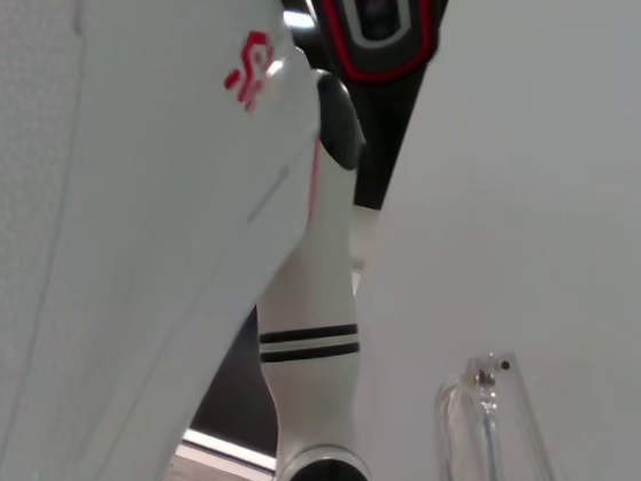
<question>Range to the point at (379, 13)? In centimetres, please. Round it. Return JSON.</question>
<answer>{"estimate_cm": 28}</answer>
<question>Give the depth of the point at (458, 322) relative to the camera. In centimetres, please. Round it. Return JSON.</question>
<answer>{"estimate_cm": 82}</answer>
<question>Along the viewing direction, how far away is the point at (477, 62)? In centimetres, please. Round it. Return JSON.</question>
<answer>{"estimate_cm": 91}</answer>
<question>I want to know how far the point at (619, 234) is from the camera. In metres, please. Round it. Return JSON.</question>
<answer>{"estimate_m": 0.80}</answer>
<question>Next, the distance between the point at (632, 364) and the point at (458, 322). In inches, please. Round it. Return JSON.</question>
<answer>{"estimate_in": 7}</answer>
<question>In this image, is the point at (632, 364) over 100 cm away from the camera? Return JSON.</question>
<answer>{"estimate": false}</answer>
